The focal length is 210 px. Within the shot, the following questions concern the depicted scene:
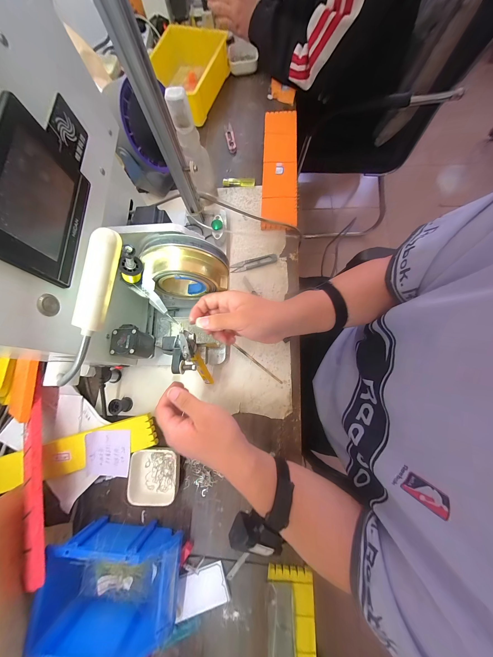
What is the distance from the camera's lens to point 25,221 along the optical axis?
18.0 cm

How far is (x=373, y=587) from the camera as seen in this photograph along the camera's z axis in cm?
22.5

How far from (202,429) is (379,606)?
0.26 metres

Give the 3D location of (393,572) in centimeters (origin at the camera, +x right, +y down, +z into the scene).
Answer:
(15.2, 25.3, 21.7)

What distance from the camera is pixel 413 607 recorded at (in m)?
0.19

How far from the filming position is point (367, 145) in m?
0.79

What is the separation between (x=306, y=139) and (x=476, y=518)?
3.205 ft

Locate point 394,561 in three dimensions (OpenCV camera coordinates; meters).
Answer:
(0.156, 0.245, 0.220)

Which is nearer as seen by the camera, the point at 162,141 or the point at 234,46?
the point at 162,141

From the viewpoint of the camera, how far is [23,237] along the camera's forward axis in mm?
178

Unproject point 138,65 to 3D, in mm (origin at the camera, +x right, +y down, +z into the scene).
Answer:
(-120, -292, 232)

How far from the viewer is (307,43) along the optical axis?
0.47 m

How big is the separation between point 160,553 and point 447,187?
194.9 cm

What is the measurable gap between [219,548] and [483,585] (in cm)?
35.4

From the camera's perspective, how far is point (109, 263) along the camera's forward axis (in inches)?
6.78

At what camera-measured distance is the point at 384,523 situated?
0.817 ft

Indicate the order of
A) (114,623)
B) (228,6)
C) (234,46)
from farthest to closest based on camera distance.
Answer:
(234,46)
(228,6)
(114,623)

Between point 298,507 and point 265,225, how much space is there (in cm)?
50.1

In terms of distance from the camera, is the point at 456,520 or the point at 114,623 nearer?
the point at 456,520

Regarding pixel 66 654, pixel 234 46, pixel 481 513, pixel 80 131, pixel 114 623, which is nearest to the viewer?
pixel 481 513

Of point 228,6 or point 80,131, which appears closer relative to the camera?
point 80,131

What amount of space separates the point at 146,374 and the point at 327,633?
0.85 meters

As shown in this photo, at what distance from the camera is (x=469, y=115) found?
3.676ft
